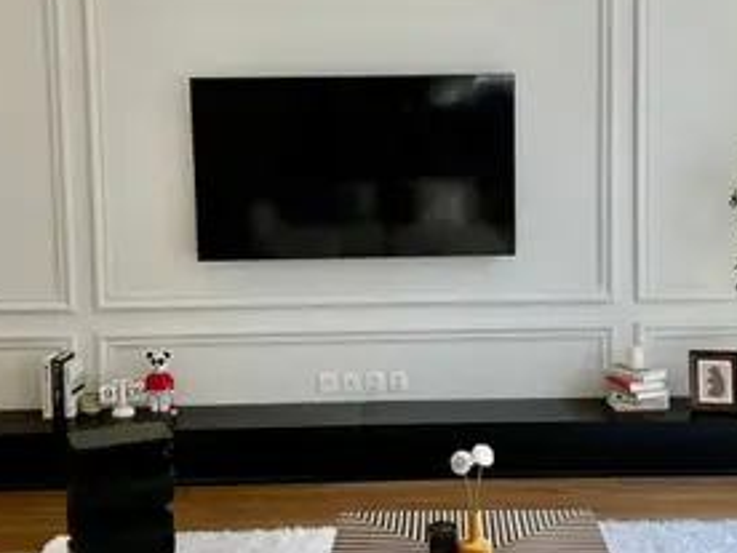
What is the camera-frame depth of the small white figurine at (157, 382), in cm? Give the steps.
Edge pixels: (160, 350), (160, 414)
Real size across the view ≈ 28.5 cm
Apparent size = 414 − 350 = 64 px
Focal length ≈ 1150 px
Depth = focal length × real size ÷ apparent size = 1150 × 28.5 ÷ 64 = 512.1 cm
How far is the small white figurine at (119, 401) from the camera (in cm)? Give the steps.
Edge pixels: (98, 399), (144, 399)
Real size across the view ≈ 20.5 cm
Apparent size = 144 − 98 = 46 px
Depth = focal length × real size ÷ apparent size = 1150 × 20.5 ÷ 46 = 512.5 cm
